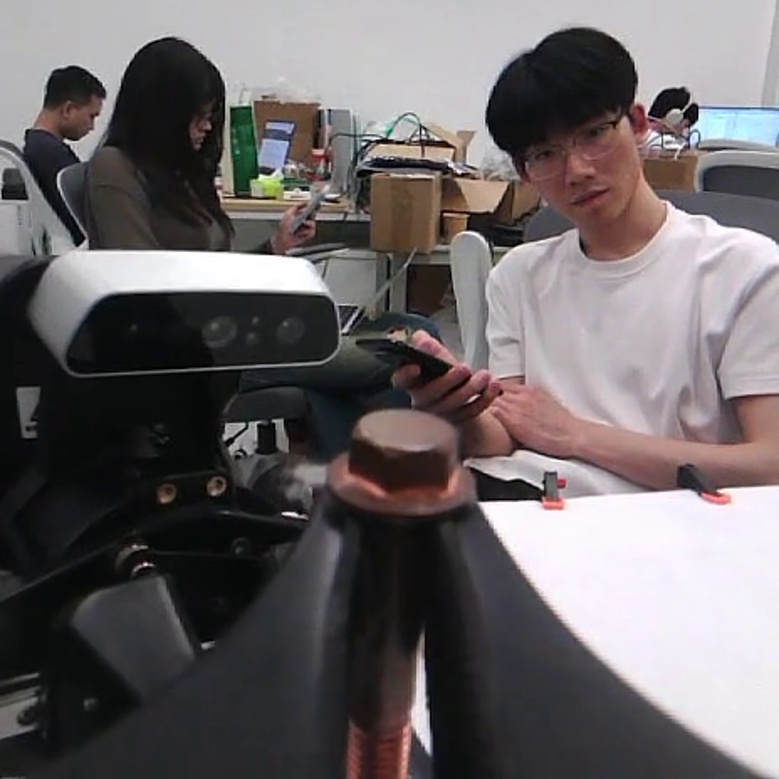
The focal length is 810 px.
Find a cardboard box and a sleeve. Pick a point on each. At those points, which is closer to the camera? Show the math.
Cardboard box: pixel (407, 200), depth ≈ 201.5 cm
Sleeve: pixel (768, 360), depth ≈ 86.5 cm
Compare the depths: 86.5 < 201.5
Answer: sleeve
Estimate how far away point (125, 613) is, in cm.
15.6
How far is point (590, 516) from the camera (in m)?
0.635
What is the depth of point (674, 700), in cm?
44.1
